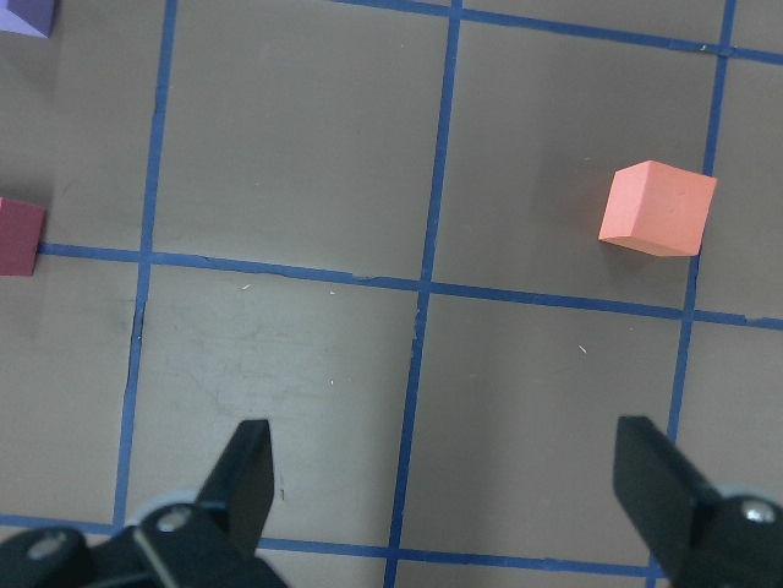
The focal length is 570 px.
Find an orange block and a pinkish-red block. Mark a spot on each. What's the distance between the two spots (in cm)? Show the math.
Orange block: pixel (656, 208), depth ≈ 44.6 cm
Pinkish-red block: pixel (16, 237), depth ≈ 44.9 cm
Gap in the image plane ≈ 50.3 cm
Depth gap = 44.9 - 44.6 = 0.3 cm
Distance = √(gap in the image plane² + depth gap²) = √(50.3² + 0.3²) = 50.3 cm
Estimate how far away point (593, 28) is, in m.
0.50
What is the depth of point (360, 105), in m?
0.49
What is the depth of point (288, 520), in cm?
50.1
